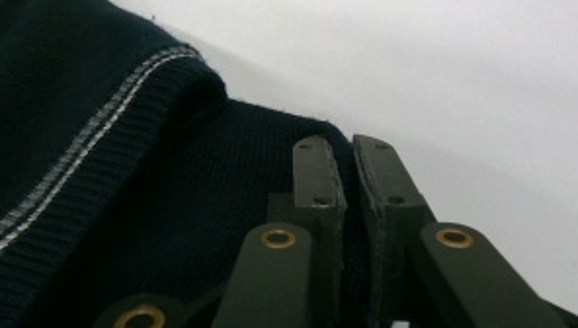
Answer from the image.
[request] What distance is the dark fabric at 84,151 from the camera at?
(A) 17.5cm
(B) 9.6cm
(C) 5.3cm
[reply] B
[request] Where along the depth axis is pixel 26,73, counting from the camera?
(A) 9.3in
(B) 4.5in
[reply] B
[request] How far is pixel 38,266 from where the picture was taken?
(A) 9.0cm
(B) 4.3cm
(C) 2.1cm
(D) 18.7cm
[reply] A
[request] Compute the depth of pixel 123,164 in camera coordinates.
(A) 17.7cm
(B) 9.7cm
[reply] B
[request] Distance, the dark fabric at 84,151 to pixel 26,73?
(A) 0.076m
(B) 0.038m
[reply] B
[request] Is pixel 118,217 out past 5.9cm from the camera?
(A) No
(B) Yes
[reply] B
